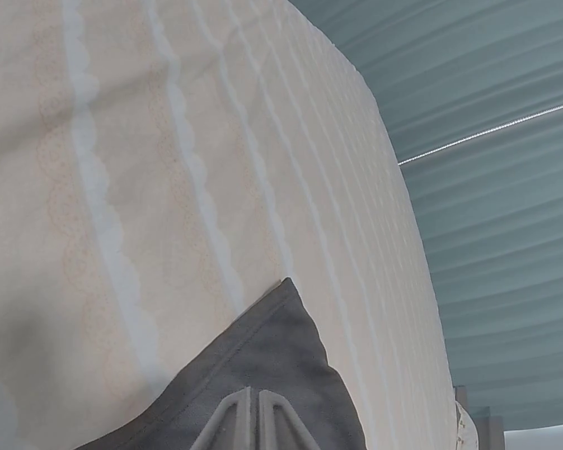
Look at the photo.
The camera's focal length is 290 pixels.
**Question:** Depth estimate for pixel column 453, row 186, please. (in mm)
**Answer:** 1325 millimetres

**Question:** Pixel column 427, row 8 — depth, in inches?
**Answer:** 47.5 inches

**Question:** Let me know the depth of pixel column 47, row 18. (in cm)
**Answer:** 12.3 centimetres

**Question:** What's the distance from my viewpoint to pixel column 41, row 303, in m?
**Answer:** 0.098 metres

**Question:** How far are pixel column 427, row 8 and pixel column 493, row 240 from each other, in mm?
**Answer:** 1193 millimetres

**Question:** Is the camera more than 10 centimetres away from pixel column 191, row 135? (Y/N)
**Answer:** Y

